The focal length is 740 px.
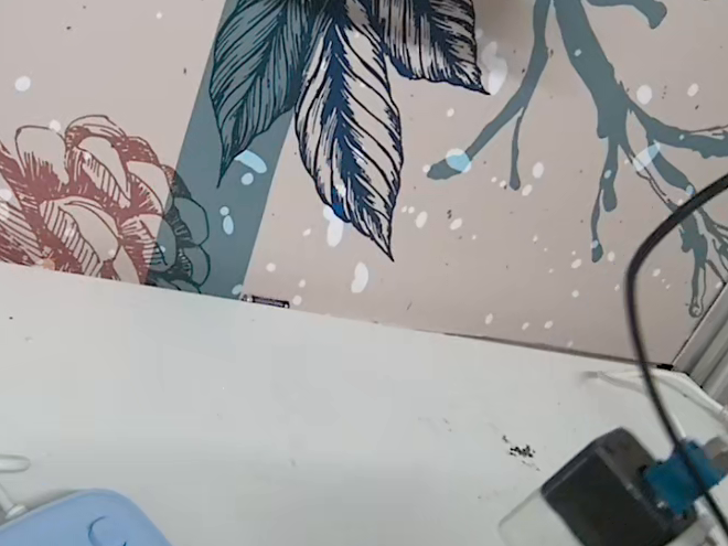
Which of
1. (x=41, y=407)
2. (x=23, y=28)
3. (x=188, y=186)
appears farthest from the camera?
(x=188, y=186)

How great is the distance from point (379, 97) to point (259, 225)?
142 mm

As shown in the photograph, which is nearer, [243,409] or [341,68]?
[243,409]

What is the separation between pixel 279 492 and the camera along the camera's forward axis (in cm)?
46.3

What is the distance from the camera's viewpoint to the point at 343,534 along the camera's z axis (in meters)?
0.46

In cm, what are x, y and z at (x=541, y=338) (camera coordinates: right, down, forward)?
(17.7, 6.1, 84.5)

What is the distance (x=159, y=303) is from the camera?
0.57 metres

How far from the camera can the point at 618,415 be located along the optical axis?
75.1cm

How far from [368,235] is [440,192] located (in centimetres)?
7.5

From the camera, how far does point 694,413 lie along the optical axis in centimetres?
82.6

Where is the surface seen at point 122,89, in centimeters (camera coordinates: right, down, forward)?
(-18.2, -12.8, 52.4)

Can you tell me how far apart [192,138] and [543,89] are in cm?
31.7

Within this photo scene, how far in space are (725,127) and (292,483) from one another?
1.845ft

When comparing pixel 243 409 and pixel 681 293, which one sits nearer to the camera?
pixel 243 409

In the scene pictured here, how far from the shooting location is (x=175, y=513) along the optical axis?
411 mm

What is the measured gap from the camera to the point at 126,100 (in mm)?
529

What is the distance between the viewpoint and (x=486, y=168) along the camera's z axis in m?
0.70

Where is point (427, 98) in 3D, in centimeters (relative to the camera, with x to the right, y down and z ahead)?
(4.8, -14.0, 64.4)

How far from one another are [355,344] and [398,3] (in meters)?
0.27

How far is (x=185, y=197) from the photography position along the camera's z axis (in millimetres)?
590

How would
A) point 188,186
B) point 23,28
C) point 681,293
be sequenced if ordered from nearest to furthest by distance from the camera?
1. point 23,28
2. point 188,186
3. point 681,293

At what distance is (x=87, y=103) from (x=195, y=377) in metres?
0.20
